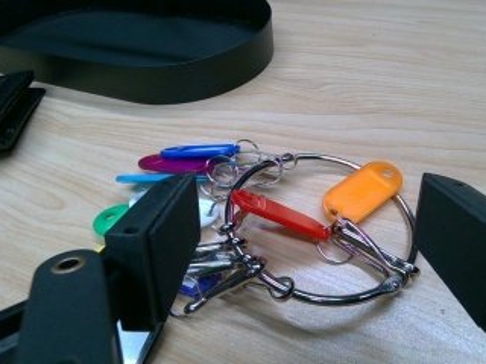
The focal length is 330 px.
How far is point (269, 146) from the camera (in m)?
0.201
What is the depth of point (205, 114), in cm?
22.8
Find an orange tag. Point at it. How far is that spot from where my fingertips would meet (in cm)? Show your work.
Where the fingertips would meet: pixel (306, 201), depth ≈ 11.2 cm
Orange tag: pixel (360, 193), depth ≈ 16.0 cm
Ahead = object depth − fingertip depth = 16.0 − 11.2 = 4.8 cm
Right of the fingertips ≈ 3.0 cm
Down from the fingertips ≈ -0.1 cm
Straight-line distance = √(ahead² + right² + down²) = √(4.8² + 3.0² + (-0.1)²) = 5.7 cm
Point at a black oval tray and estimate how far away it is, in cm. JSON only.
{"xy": [157, 50], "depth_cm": 29.7}
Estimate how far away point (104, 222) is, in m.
0.161
